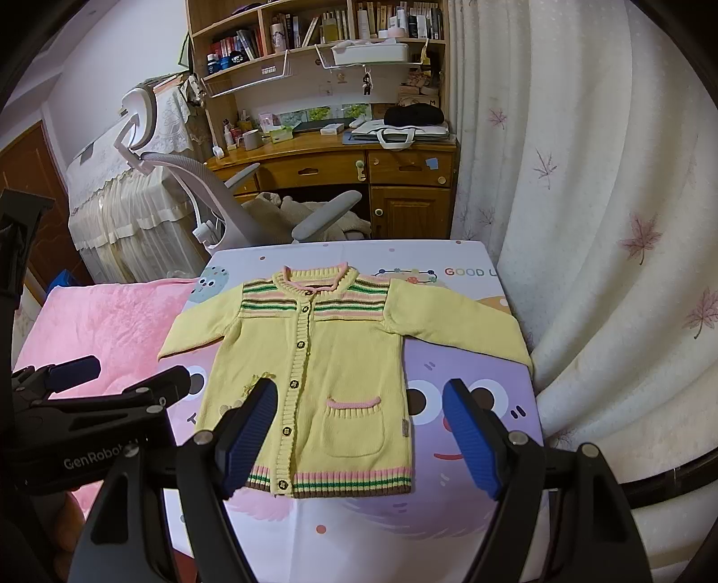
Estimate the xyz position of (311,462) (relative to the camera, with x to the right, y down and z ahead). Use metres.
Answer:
(-0.063, 0.198, 0.311)

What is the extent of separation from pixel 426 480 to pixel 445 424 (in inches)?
3.28

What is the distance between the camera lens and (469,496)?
26.6cm

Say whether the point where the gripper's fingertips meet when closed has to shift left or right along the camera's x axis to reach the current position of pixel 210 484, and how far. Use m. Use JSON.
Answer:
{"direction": "left", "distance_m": 0.042}

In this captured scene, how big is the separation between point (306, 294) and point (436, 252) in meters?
0.288

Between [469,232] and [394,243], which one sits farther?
[469,232]

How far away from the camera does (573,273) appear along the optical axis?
0.357 meters

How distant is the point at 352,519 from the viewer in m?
0.264

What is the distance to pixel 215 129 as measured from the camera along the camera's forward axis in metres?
1.097

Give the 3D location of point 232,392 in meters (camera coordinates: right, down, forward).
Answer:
(-0.199, 0.132, 0.384)

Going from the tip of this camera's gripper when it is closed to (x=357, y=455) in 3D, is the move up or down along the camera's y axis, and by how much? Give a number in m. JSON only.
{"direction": "down", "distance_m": 0.150}

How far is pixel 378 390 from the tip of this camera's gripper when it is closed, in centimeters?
25.5

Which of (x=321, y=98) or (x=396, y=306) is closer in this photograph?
(x=396, y=306)

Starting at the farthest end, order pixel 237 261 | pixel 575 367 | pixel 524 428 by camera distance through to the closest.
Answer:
pixel 237 261 → pixel 524 428 → pixel 575 367

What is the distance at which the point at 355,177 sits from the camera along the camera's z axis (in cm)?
103.3

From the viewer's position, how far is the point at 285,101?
1.193m

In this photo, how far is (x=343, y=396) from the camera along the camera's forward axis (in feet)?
1.216

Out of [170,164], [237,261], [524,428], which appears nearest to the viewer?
[524,428]

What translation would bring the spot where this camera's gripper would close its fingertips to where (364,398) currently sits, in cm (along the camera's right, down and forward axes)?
(0.5, 8.7, 23.6)

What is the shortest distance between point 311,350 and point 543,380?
15.73 inches

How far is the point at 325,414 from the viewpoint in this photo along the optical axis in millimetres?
352

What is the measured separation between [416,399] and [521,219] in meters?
0.377

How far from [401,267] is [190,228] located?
49.38 inches

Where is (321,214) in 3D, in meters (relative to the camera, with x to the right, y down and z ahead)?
(-0.101, -0.248, 0.686)

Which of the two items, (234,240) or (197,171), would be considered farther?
(234,240)

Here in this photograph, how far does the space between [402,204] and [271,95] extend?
104.3 cm

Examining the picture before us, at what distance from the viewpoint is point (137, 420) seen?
7.3 cm
